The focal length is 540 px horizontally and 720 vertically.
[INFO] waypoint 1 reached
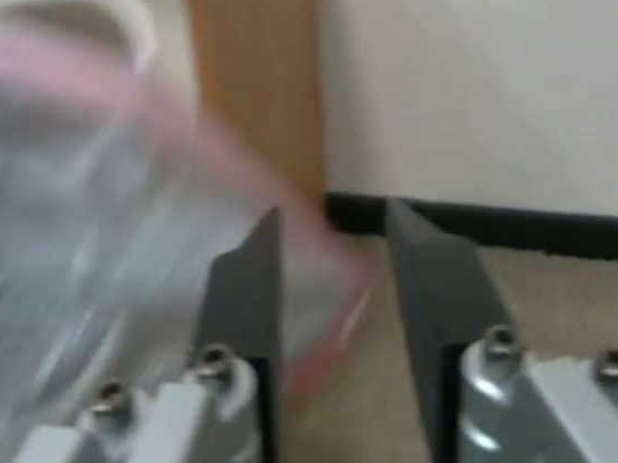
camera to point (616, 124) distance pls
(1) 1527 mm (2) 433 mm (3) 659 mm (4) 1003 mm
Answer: 3
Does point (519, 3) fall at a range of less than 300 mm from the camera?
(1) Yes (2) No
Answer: 2
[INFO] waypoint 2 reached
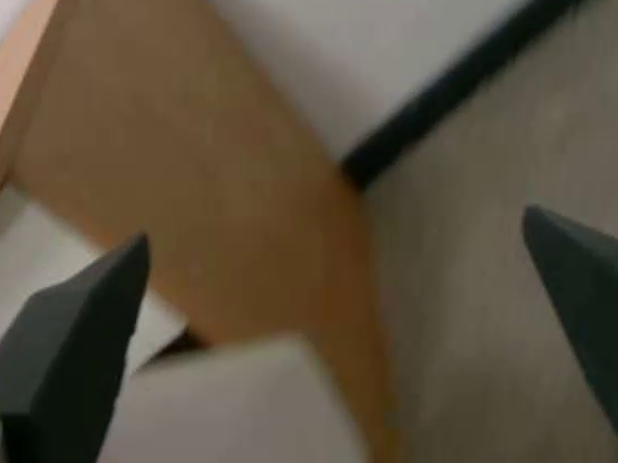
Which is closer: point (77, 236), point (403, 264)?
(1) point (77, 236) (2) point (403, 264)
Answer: 1
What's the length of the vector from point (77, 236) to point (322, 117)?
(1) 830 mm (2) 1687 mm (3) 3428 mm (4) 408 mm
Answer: 4
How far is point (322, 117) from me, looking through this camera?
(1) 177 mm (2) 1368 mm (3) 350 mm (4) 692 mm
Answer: 4
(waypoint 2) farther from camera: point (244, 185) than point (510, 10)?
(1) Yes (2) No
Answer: 2
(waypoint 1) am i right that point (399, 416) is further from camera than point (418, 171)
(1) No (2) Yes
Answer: 1
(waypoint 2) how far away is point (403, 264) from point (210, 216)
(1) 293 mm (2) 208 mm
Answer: 1
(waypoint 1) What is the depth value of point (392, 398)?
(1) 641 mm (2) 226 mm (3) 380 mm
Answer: 1
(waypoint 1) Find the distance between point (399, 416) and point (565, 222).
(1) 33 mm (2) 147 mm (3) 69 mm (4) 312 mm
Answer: 4
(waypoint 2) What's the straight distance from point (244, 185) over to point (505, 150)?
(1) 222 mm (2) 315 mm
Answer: 2
